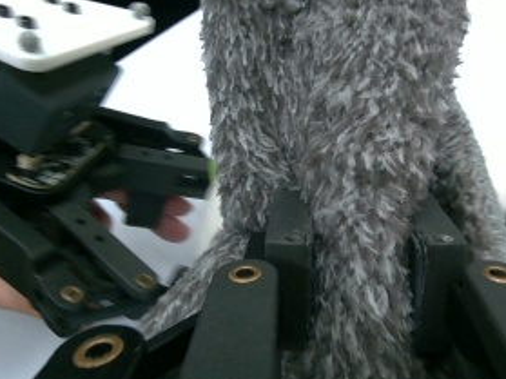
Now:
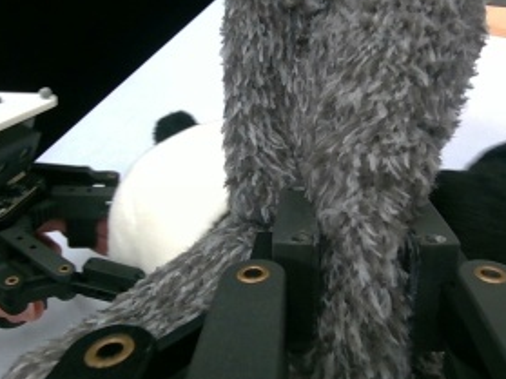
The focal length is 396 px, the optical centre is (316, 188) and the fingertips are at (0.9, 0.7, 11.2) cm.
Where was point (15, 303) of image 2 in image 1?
[70, 326]
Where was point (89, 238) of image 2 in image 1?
[152, 217]
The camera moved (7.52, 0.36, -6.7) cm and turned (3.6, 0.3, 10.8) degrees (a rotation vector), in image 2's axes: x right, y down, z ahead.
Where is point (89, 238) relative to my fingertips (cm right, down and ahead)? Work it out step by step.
In image 1: (152, 217)
Lens distortion: small
Without the rotation = (152, 217) rotated by (-3.6, -0.3, -10.8) degrees = (159, 273)
Shift in x = 159 - 89 = 70 px
Pixels from centre = 159 - 316 = -157 px
Depth = (focal length * move right - pixels from centre * move ahead) / shift = (396 * 7.52 - (-157) * (-6.7)) / 70 = (2977.92 - 1051.9) / 70 = 1926.02 / 70 = 27.5 cm
Right of the camera ~ -15.9 cm
Down from the camera ~ 3.5 cm
From the fingertips = (right, down, depth) - fingertips = (-15.9, 3.5, 27.5) - (0.9, 0.7, 11.2) = (-16.8, 2.8, 16.3) cm
Is that point where the fingertips would close? no
